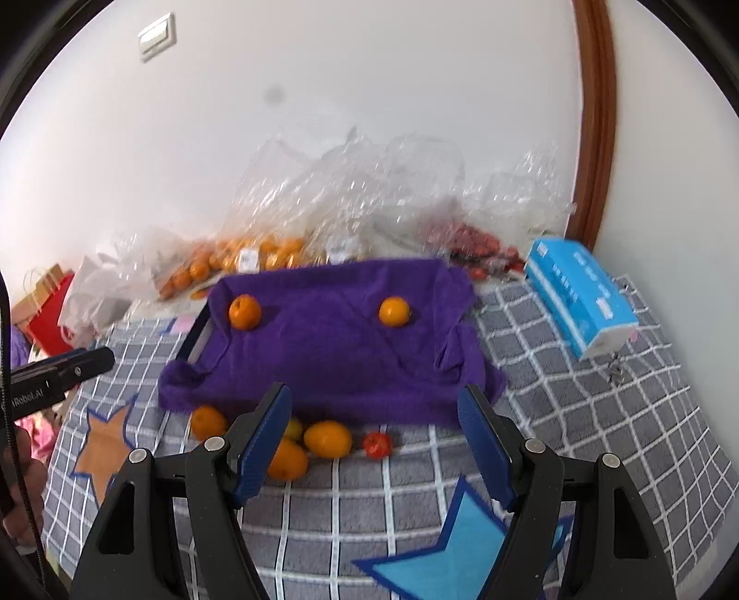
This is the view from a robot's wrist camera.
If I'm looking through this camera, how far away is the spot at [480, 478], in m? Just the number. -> 0.189
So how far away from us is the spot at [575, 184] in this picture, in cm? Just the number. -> 43.5
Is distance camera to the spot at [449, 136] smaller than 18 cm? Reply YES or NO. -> NO.
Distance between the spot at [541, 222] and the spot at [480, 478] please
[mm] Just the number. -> 423
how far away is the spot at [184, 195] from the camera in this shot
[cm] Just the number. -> 43.9
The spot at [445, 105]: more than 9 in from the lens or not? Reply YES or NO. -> YES.
